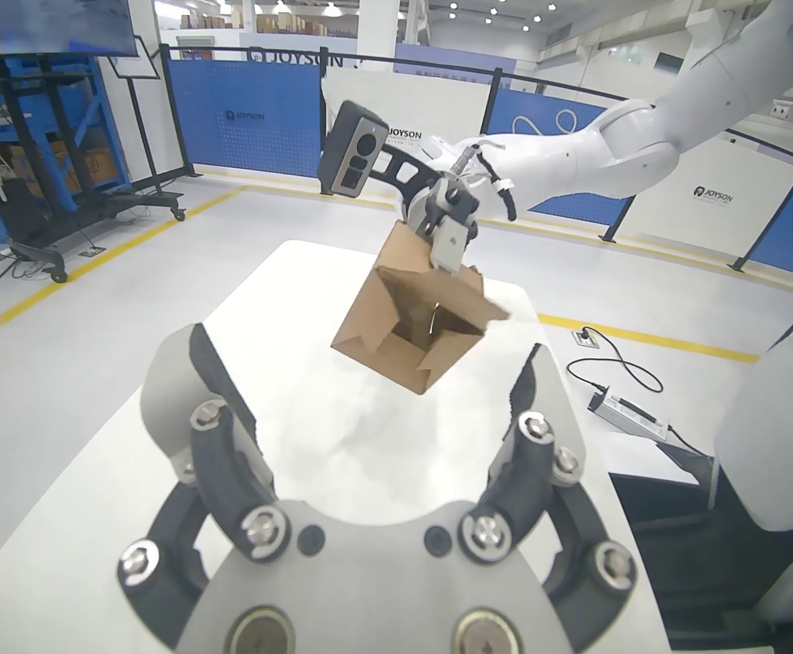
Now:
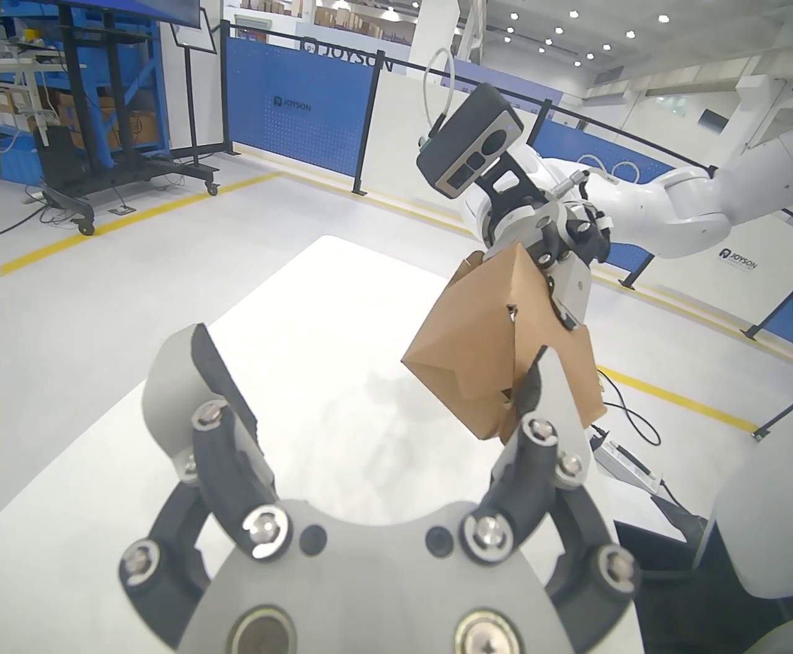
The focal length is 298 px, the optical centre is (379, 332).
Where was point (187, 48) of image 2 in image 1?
[129, 79]
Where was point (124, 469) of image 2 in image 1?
[100, 507]
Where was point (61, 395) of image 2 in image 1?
[59, 445]
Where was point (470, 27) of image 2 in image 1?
[413, 10]
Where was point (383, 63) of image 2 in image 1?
[329, 59]
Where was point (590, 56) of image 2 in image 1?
[537, 18]
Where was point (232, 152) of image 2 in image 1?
[194, 174]
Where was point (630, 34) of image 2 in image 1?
out of view
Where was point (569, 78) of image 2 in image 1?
[520, 44]
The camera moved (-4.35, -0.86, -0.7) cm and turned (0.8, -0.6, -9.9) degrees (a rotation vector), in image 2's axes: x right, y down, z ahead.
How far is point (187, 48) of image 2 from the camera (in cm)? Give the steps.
Match in image 1: (129, 79)
Lens distortion: too large to triangulate
Depth by eye ≈ 200.2 cm
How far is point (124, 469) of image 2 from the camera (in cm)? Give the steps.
Match in image 1: (100, 507)
Lens distortion: too large to triangulate
Depth by eye ≈ 26.0 cm
